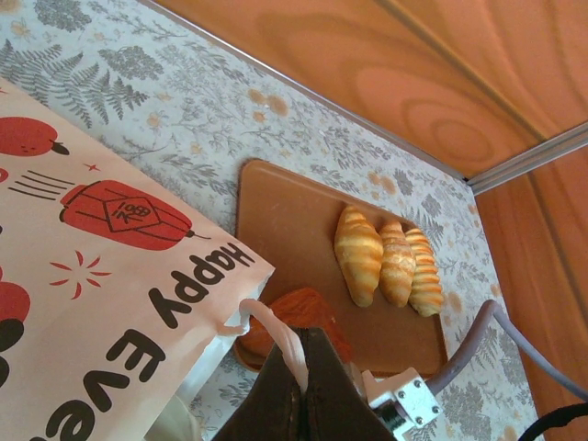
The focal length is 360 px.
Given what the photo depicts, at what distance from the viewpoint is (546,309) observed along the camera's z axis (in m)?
0.760

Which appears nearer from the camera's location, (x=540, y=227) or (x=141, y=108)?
(x=141, y=108)

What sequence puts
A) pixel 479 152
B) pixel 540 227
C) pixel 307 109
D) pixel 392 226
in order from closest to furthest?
pixel 392 226 < pixel 307 109 < pixel 540 227 < pixel 479 152

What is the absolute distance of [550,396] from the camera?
2.317 ft

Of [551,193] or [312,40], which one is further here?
[551,193]

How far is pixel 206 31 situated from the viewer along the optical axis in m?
0.570

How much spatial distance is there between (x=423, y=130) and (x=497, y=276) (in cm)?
38.9

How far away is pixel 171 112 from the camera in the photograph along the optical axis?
446 millimetres

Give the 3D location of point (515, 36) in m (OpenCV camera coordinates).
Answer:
(0.377, -0.312, 0.603)

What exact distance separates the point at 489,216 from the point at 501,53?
43.2 cm

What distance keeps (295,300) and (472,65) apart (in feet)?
1.827

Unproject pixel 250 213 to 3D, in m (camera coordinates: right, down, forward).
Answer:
(-0.056, -0.008, 0.453)

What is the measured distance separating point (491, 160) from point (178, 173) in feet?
2.657

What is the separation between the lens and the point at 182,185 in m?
0.415

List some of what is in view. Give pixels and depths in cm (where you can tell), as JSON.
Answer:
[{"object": "white cord handle", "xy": [266, 322]}, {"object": "tray", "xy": [294, 220], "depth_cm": 49.3}, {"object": "paper bag", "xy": [101, 303]}]

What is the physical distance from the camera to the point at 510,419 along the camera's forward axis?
626mm

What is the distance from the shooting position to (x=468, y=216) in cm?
84.7

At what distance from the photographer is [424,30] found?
0.591m
